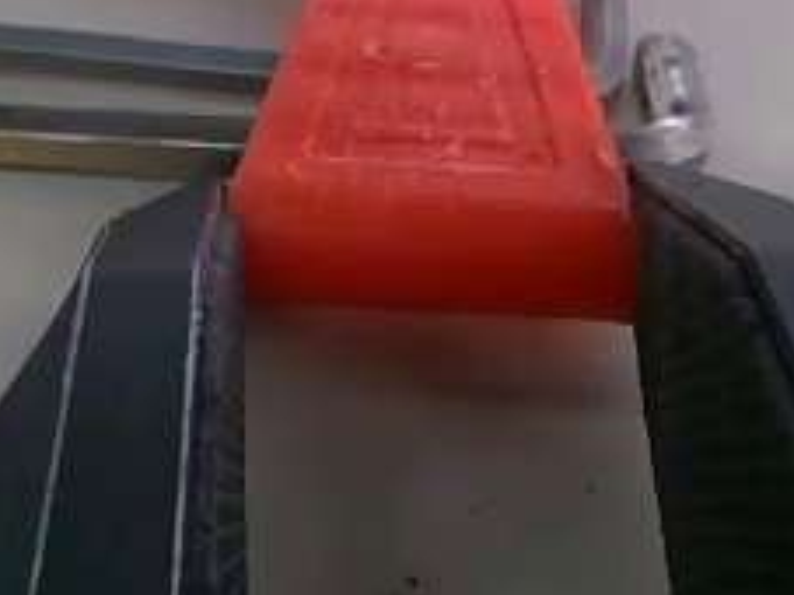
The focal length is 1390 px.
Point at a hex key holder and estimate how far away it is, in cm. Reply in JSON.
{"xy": [428, 92], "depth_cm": 9.9}
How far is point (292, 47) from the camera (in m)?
0.10
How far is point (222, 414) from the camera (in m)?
0.07
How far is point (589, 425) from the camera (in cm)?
10.5
